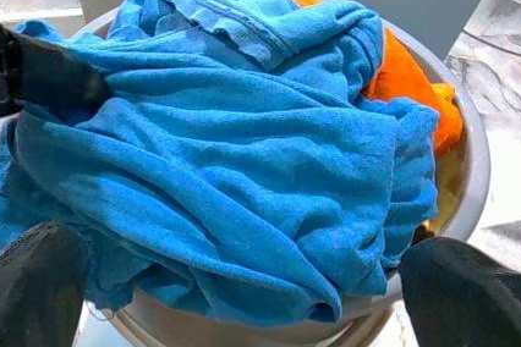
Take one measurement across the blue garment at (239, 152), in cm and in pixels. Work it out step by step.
Real size ≈ 24.0 cm
Opposite edges: (6, 128), (431, 173)
Apparent size = √((431 − 6)² + (173 − 128)²) = 427 px
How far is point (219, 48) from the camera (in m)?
0.27
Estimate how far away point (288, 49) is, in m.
0.26
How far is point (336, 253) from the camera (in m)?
0.23
